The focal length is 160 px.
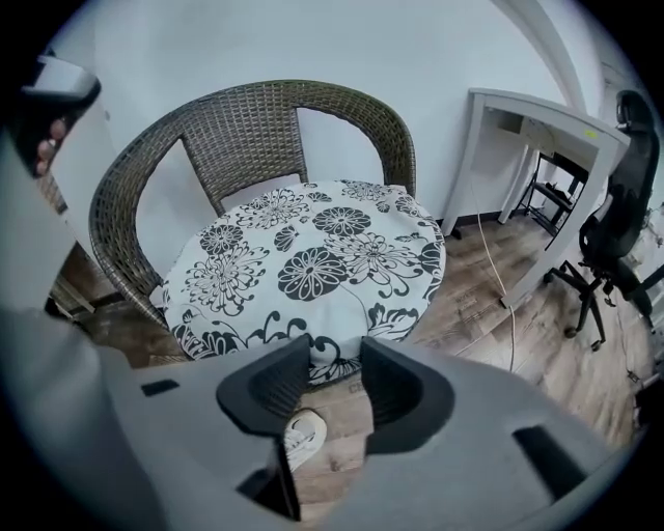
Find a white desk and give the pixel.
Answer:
(520, 113)

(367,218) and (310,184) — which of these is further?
(310,184)

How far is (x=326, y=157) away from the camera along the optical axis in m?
0.443

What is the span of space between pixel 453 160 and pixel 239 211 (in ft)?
2.777

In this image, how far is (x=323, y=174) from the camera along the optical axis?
48.2 cm

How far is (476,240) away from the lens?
0.729m

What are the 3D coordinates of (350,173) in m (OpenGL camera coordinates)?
(0.063, 0.305, -0.500)

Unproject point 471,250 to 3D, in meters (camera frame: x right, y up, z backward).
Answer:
(0.758, 0.060, -0.684)

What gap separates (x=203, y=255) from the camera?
20.3 centimetres

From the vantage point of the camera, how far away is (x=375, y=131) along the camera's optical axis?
10.41 inches

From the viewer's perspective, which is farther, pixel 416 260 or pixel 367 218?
pixel 367 218

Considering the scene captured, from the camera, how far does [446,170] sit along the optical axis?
0.555 meters

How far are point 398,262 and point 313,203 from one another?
22.3cm

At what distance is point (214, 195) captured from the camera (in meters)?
0.289

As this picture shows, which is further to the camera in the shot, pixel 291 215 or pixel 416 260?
pixel 291 215

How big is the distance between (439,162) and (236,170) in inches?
29.39

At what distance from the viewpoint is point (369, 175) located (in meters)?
0.519

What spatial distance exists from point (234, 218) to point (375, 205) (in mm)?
272
